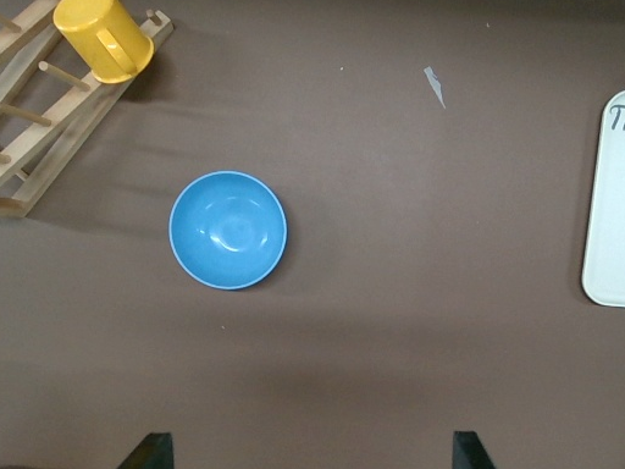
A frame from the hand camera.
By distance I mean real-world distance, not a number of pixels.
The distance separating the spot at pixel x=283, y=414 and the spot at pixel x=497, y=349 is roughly 285mm.
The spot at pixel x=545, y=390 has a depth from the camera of 571mm.
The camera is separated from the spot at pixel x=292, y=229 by 594mm.
